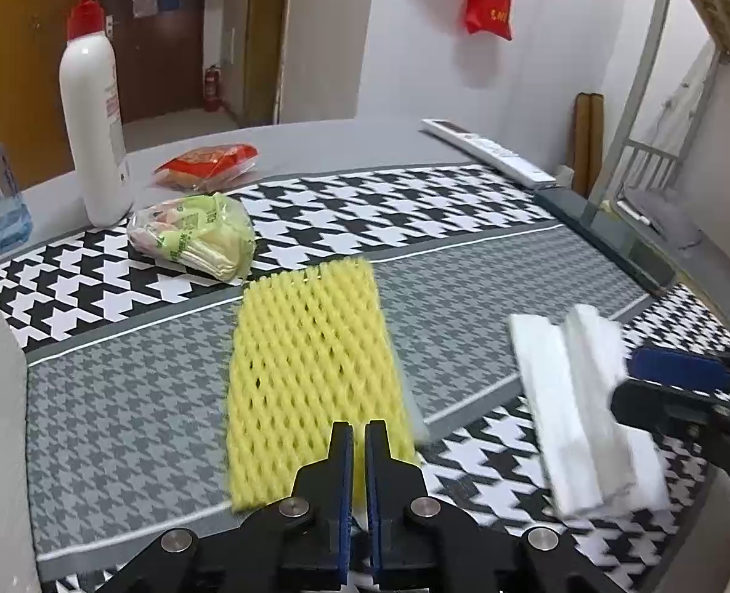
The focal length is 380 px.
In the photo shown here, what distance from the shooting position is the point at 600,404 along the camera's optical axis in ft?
0.53

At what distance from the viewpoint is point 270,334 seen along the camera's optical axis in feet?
0.53

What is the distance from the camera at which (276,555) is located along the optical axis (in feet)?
0.18

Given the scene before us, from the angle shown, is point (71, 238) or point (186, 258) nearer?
point (186, 258)

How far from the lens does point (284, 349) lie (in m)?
0.15

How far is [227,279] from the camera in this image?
0.20m

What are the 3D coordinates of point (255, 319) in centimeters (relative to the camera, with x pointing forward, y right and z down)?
(17.0, -5.1, 1.0)

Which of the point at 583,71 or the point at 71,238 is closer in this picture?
the point at 71,238

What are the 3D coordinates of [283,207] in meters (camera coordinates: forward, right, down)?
(0.275, -0.061, -0.068)

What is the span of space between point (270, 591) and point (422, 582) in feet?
0.10

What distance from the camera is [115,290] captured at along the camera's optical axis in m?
0.19

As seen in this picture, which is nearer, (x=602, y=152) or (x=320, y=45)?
(x=320, y=45)

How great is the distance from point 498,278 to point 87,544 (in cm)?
26.8

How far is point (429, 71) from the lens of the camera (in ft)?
4.11

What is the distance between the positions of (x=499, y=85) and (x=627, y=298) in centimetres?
156.1

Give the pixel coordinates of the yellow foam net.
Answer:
[310,362]

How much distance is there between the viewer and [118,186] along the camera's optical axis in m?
0.23

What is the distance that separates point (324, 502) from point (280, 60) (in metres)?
2.14
